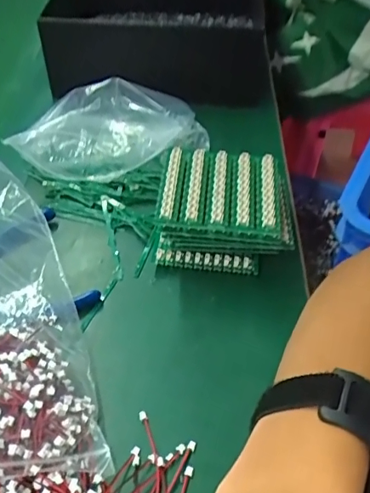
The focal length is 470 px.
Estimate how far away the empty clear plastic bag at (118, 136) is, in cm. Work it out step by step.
Edge pixels: (22, 158), (186, 103)
Actual size ~ 15.9 cm
Size in the image = sqrt((186 - 22)**2 + (158 - 103)**2) = 173 px
Distance from the camera = focal length * actual size / size in the image = 470 * 15.9 / 173 = 43.2 cm
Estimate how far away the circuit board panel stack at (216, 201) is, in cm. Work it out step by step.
Edge pixels: (155, 213), (291, 213)
Actual size ~ 10.7 cm
Size in the image = 291 - 155 = 136 px
Distance from the camera = focal length * actual size / size in the image = 470 * 10.7 / 136 = 37.0 cm
